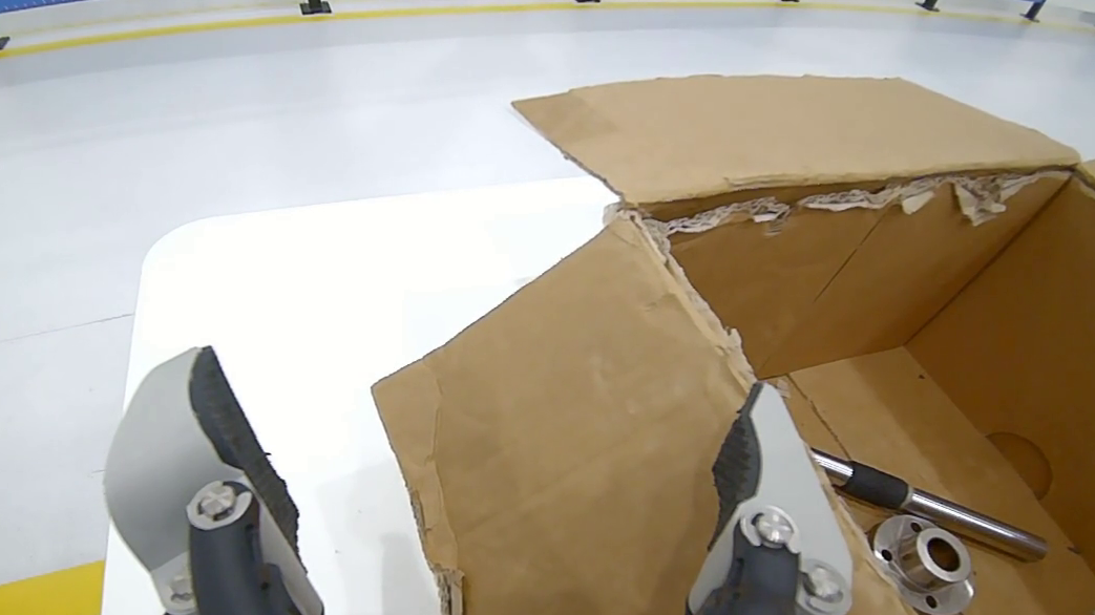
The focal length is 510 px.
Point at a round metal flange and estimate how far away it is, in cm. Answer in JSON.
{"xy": [927, 563], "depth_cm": 24.9}
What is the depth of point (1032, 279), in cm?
28.7
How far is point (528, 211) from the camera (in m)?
0.433
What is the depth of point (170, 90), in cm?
171.4
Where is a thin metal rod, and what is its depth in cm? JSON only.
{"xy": [931, 510], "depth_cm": 27.6}
